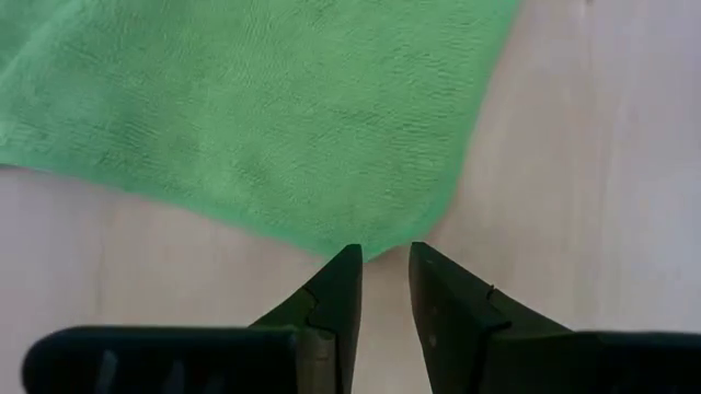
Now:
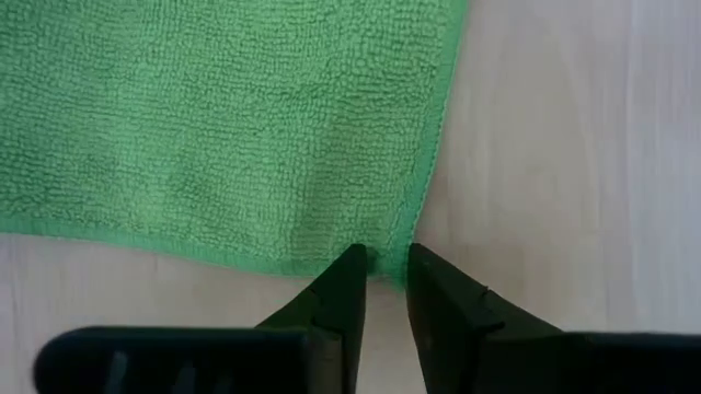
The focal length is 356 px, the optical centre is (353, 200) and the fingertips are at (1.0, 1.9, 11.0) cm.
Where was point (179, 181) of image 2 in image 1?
[245, 165]
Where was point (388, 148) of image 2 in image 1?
[420, 168]
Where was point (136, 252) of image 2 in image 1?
[204, 218]
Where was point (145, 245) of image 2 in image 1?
[211, 213]
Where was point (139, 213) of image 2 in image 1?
[210, 186]
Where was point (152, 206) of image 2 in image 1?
[222, 182]
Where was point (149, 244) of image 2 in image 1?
[214, 212]
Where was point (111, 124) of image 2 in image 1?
[198, 113]
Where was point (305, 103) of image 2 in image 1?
[359, 125]
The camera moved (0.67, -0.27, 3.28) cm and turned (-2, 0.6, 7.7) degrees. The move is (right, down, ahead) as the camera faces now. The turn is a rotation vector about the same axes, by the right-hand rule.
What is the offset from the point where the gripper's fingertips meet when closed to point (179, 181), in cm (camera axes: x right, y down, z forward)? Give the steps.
Match in image 1: (245, 165)
Lens distortion: small
Without the rotation = (245, 165) rotated by (2, -0.6, -7.7) degrees = (236, 167)
Disparity in x = 236 - 179 = 57 px
Pixels from centre = 236 - 353 = -117 px
Depth = (focal length × move right - pixels from centre × move ahead) / disparity = (356 × 0.67 - (-117) × 3.28) / 57 = (238.52 - (-383.76)) / 57 = 622.28 / 57 = 10.9 cm
Right of the camera = (x - centre x) × depth / focal length = (179 - 353) × 10.9 / 356 = -5.3 cm
Down from the camera = (y - centre y) × depth / focal length = (181 - 200) × 10.9 / 356 = -0.6 cm
Offset = (right, down, depth) - fingertips = (-5.3, -0.6, 10.9) - (1.0, 1.9, 11.0) = (-6.3, -2.5, -0.1) cm
If I closed now, would that point be between the fingertips? no
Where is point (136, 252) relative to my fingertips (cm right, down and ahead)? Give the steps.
Match in image 1: (204, 218)
Lens distortion: small
Without the rotation = (204, 218) rotated by (2, -0.6, -7.7) degrees = (203, 226)
Disparity in x = 203 - 136 = 67 px
Pixels from centre = 203 - 353 = -150 px
Depth = (focal length × move right - pixels from centre × move ahead) / disparity = (356 × 0.67 - (-150) × 3.28) / 67 = (238.52 - (-492)) / 67 = 730.52 / 67 = 10.9 cm
Right of the camera = (x - centre x) × depth / focal length = (136 - 353) × 10.9 / 356 = -6.6 cm
Down from the camera = (y - centre y) × depth / focal length = (252 - 200) × 10.9 / 356 = 1.6 cm
Offset = (right, down, depth) - fingertips = (-6.6, 1.6, 10.9) - (1.0, 1.9, 11.0) = (-7.6, -0.3, -0.1) cm
If I closed now, would that point be between the fingertips? no
